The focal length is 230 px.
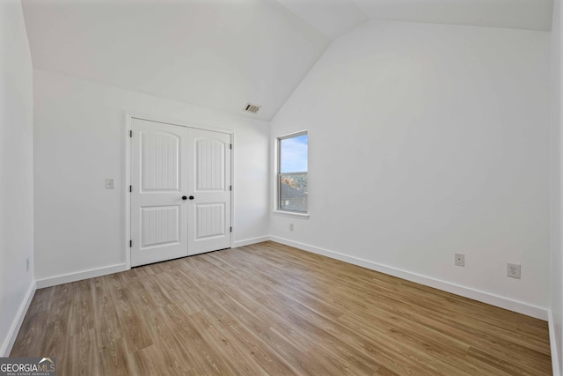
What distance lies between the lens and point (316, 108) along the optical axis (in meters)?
3.75

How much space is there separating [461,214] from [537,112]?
3.43ft

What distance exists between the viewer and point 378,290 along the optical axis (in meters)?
2.47

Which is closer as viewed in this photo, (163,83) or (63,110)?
(63,110)

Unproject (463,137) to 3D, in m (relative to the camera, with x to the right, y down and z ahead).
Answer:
(1.82, -0.50, 2.35)

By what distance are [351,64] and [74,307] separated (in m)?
4.15

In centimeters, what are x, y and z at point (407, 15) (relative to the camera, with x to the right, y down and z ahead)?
(136, -186, 253)

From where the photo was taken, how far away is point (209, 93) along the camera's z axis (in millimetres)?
3543

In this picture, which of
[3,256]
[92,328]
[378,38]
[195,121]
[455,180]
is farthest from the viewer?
[195,121]

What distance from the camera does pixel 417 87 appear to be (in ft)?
8.73

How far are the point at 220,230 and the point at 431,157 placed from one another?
3198 mm

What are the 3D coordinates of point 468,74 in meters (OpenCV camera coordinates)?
(1.84, -1.12, 2.32)

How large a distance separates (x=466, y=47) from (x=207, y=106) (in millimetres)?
3335

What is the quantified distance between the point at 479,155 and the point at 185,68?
3.50 metres

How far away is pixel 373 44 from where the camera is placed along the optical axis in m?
3.05

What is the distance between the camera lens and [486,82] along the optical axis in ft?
7.27

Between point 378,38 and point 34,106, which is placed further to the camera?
point 378,38

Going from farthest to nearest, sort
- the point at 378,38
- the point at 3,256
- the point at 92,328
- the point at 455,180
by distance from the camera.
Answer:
the point at 378,38, the point at 455,180, the point at 92,328, the point at 3,256

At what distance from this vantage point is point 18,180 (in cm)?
181

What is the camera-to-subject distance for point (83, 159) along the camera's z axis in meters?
2.73

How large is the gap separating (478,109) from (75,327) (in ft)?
13.1

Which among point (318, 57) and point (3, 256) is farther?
point (318, 57)

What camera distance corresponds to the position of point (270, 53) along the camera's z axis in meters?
3.34
